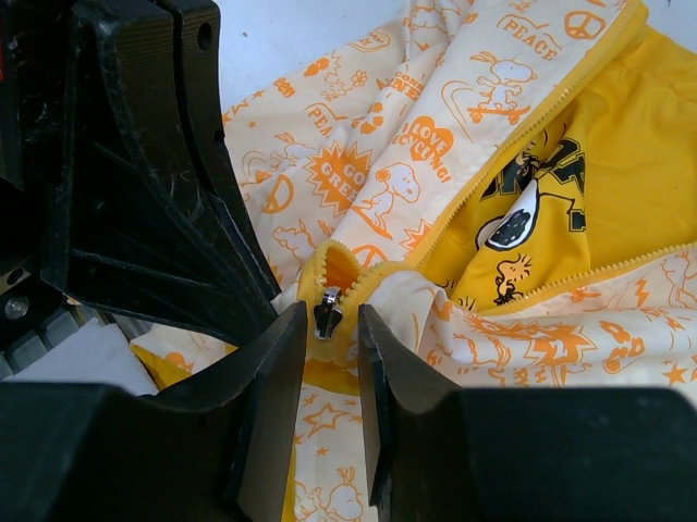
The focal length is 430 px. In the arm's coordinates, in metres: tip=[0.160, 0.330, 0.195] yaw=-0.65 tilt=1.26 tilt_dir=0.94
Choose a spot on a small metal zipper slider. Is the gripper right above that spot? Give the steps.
Small metal zipper slider: at (328, 315)
Spot straight below the gripper: (331, 317)
Offset right in the picture ≈ -0.002 m
Offset up in the picture ≈ 0.001 m
Picture right, in the arm's axes = (cos(yaw), sin(yaw)) = (cos(-0.65), sin(-0.65)) = (0.796, -0.605)
Picture up, in the arm's axes = (-sin(yaw), cos(yaw)) = (0.605, 0.796)
Move = offset right * picture right + offset up * picture up = -0.002 * (0.796, -0.605) + 0.001 * (0.605, 0.796) = (-0.001, 0.002) m
Target = tip + move = (0.160, 0.330) + (-0.001, 0.002) = (0.159, 0.332) m
Length of the move = sqrt((-0.001)^2 + 0.002^2) = 0.002 m
Lined up (within 0.02 m)? 0.002 < 0.02, so yes
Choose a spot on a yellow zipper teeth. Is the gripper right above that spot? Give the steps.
Yellow zipper teeth: at (518, 136)
Spot straight below the gripper: (331, 317)
Offset right in the picture ≈ 0.118 m
Offset up in the picture ≈ 0.159 m
Picture right, in the arm's axes = (cos(yaw), sin(yaw)) = (cos(-0.65), sin(-0.65)) = (0.796, -0.605)
Picture up, in the arm's axes = (-sin(yaw), cos(yaw)) = (0.605, 0.796)
Move = offset right * picture right + offset up * picture up = 0.118 * (0.796, -0.605) + 0.159 * (0.605, 0.796) = (0.190, 0.055) m
Target = tip + move = (0.160, 0.330) + (0.190, 0.055) = (0.350, 0.385) m
Length of the move = sqrt(0.190^2 + 0.055^2) = 0.198 m
Lined up (within 0.02 m)? 0.198 >= 0.02, so no
